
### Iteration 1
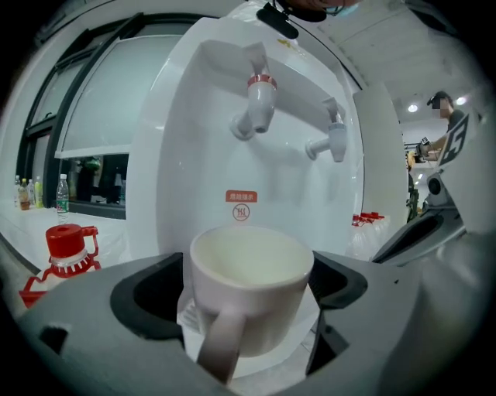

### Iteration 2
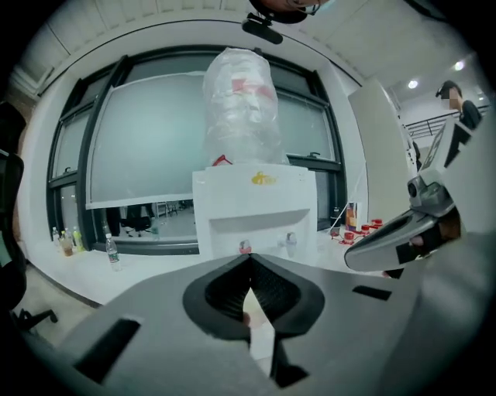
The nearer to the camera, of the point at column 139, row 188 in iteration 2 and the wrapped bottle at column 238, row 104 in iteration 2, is the wrapped bottle at column 238, row 104 in iteration 2.
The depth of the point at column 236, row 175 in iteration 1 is 11.3 centimetres.
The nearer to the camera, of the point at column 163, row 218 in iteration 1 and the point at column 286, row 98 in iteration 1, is the point at column 163, row 218 in iteration 1.
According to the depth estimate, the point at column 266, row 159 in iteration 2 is 32.9 centimetres from the camera.
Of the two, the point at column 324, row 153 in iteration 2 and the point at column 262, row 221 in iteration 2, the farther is the point at column 324, row 153 in iteration 2.
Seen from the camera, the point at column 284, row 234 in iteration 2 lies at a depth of 29.1 centimetres.
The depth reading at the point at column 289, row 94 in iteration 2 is 95.2 centimetres.
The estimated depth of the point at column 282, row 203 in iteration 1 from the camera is 13.5 centimetres.
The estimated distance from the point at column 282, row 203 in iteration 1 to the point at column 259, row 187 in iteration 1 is 3.7 centimetres.
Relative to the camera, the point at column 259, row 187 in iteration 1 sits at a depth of 12.3 centimetres.
